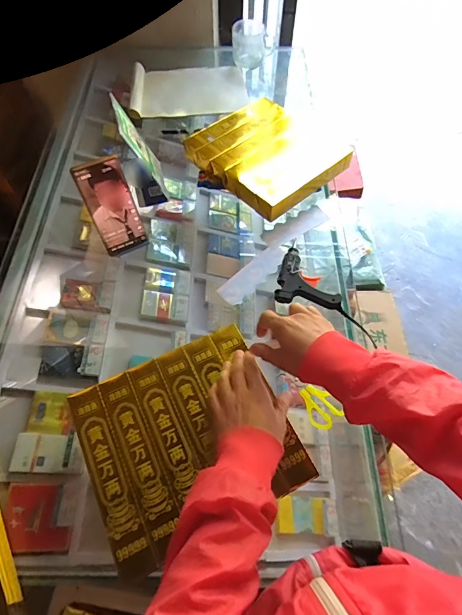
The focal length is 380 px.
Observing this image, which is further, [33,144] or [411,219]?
[411,219]

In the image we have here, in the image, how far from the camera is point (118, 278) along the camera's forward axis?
2.408 feet

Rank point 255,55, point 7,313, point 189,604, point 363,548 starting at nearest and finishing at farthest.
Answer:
1. point 189,604
2. point 363,548
3. point 7,313
4. point 255,55

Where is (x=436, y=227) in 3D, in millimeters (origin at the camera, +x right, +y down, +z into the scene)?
(885, -343, 1627)

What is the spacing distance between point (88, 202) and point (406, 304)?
1332 millimetres

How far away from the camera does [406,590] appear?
240 millimetres

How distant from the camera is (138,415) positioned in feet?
1.634

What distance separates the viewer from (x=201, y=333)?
73.1 cm

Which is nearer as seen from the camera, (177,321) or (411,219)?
(177,321)

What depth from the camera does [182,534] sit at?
0.347 meters

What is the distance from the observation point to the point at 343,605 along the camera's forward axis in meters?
0.253

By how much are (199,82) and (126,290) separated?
0.563 m

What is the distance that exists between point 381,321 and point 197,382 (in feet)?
1.744

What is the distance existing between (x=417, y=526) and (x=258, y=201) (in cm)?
115.2

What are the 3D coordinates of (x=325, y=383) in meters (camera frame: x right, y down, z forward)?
(0.100, 0.080, 0.399)

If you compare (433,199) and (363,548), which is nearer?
(363,548)

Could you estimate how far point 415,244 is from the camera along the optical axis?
1.627 m

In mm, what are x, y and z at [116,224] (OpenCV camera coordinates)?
(-194, -141, 637)

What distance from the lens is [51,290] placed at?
67.9 cm

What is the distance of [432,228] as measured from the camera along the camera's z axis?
163.0 cm

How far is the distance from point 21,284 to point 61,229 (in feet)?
0.470

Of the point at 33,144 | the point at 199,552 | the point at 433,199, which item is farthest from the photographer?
the point at 433,199

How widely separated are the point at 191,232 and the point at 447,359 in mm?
1160
